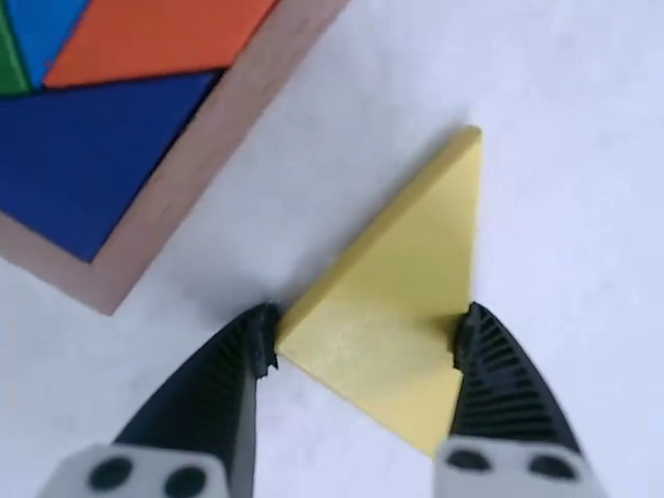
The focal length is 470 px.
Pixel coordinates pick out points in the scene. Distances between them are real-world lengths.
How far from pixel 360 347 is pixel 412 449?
0.046 meters

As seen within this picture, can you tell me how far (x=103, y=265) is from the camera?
0.108m

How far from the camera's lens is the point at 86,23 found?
85 mm

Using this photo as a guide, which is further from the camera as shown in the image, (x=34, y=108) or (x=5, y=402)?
(x=5, y=402)

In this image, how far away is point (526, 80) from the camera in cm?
10.7

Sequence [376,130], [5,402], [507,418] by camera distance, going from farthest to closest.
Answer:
[5,402] → [376,130] → [507,418]

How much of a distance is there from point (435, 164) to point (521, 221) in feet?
0.094

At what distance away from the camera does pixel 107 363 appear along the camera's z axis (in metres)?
0.129

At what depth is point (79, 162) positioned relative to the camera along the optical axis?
0.319 feet

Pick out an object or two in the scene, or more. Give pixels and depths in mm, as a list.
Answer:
- yellow triangle (405, 280): 119 mm

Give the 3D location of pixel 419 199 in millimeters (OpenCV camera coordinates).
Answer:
(18, -12, 110)

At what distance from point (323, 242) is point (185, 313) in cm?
4.2

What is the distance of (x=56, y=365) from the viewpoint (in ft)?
0.419

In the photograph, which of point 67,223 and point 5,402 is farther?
point 5,402

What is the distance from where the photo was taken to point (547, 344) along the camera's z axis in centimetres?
13.7

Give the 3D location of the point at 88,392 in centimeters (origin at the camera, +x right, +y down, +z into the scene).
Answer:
(-7.2, 4.0, 13.2)

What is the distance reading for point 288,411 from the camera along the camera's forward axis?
139 millimetres

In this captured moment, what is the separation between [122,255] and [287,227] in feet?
0.126
